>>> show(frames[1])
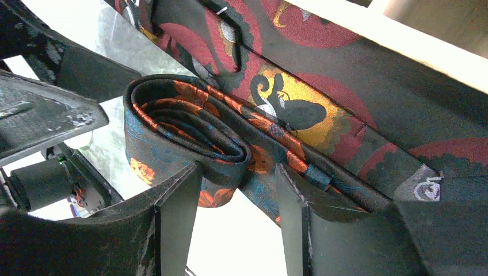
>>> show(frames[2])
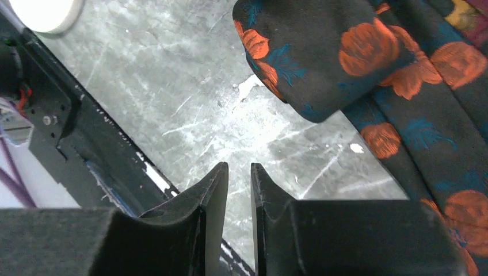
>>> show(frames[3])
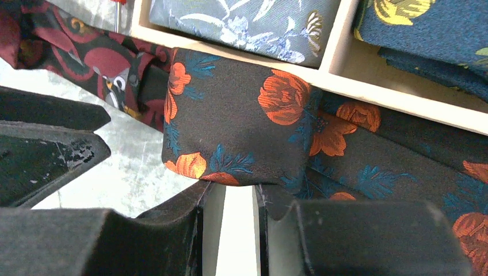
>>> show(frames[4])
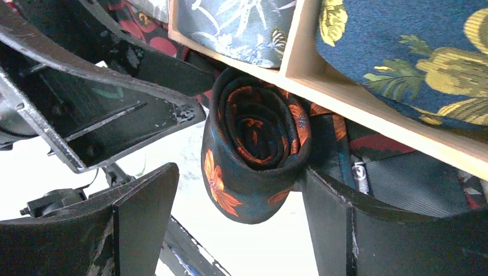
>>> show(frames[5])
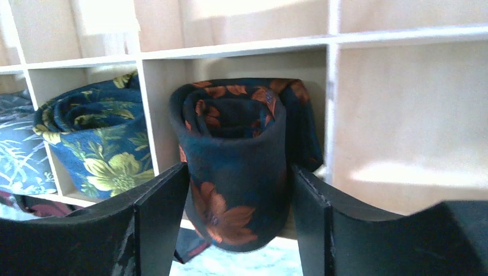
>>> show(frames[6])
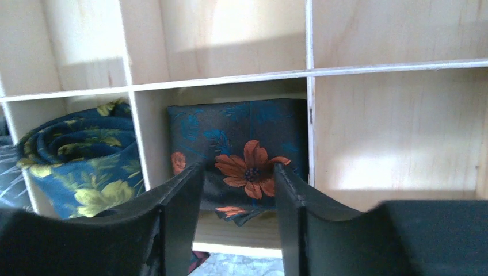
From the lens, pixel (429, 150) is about 167 mm away.
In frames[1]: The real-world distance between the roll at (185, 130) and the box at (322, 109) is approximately 85 mm.
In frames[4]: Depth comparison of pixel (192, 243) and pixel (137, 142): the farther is pixel (192, 243).
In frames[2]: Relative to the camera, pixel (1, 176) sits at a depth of 338 mm.
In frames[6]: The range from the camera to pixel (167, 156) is 184 mm.
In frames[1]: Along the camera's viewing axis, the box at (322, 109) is 125 mm out.
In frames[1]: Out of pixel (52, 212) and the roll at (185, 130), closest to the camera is the roll at (185, 130).
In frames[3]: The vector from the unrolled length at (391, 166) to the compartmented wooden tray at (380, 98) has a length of 52 mm.
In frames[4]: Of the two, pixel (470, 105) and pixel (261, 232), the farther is pixel (261, 232).
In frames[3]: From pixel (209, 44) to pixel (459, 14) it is 95 mm.
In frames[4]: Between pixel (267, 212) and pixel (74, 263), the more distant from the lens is pixel (267, 212).
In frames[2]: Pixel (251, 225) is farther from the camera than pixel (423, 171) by 66 mm.
